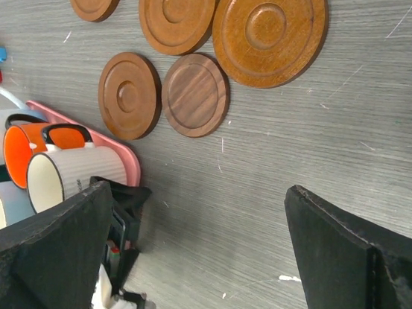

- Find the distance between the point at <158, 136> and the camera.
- 15.5 inches
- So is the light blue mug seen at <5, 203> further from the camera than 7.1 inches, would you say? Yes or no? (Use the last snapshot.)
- Yes
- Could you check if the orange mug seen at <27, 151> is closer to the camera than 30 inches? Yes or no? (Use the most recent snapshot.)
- Yes
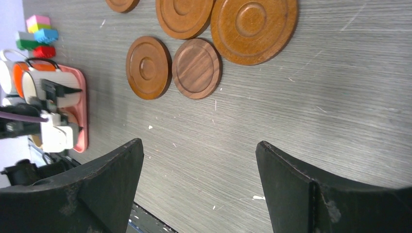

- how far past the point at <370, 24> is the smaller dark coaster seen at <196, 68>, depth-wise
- 4.5 inches
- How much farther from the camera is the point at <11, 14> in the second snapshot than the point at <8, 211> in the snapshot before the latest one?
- 10.0 inches
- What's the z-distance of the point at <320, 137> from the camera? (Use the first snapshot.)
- 11.0 inches
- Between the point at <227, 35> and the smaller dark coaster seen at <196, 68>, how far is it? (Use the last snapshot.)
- 2.6 inches
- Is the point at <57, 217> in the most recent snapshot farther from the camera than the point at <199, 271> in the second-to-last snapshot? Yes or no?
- No
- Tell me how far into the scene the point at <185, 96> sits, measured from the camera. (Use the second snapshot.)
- 13.2 inches
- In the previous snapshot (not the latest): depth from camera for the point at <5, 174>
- 18.5 inches
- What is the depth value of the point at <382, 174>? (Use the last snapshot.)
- 8.4 inches
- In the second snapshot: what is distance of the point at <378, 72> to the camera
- 8.0 inches
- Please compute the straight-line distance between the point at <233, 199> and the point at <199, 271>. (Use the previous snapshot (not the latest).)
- 4.2 inches
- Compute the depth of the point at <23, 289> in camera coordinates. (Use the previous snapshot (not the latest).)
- 3.0 inches
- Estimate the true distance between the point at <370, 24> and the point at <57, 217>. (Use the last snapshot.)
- 10.8 inches
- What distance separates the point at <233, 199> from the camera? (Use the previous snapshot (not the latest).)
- 13.4 inches
